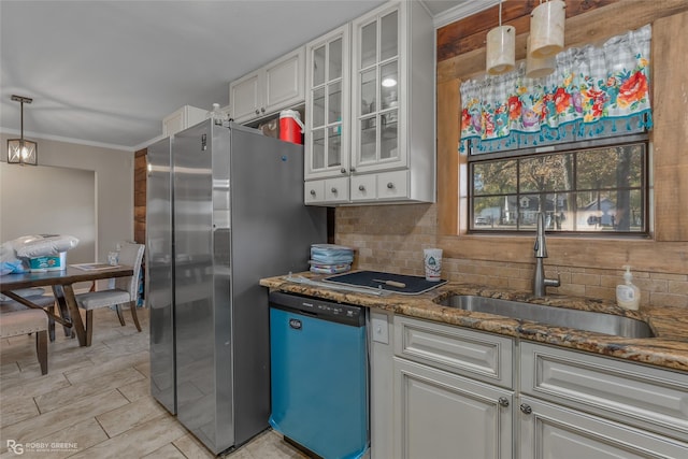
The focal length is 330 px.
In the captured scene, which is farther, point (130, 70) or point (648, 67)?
point (130, 70)

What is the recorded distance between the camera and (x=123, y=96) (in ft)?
10.4

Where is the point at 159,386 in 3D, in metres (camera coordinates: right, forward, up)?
(-1.25, 2.23, -1.07)

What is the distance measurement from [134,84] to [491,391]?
350cm

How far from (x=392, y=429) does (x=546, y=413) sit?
2.15 ft

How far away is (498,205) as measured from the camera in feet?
6.29

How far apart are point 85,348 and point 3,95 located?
8.39ft

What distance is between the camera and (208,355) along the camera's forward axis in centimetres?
180

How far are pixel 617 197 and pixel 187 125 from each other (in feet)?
10.3

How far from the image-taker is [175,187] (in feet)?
6.59

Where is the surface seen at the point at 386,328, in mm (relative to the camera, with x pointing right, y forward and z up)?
(191, 1478, -445)

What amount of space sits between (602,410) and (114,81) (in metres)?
3.80

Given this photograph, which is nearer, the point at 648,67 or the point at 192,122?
the point at 648,67

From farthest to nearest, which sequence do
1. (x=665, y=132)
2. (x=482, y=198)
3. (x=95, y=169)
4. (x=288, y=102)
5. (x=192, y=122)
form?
1. (x=95, y=169)
2. (x=192, y=122)
3. (x=288, y=102)
4. (x=482, y=198)
5. (x=665, y=132)

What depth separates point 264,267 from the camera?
1.97 m

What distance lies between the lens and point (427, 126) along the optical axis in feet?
6.36

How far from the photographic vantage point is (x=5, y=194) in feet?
16.9

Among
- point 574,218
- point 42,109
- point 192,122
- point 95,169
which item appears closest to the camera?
point 574,218

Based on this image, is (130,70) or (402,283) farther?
(130,70)

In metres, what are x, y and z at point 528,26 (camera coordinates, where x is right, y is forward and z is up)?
(0.96, 1.70, 1.05)

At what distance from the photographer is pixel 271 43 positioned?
2252 millimetres

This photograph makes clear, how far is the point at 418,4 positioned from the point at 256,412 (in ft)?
8.22

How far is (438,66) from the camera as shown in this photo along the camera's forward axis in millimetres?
2014
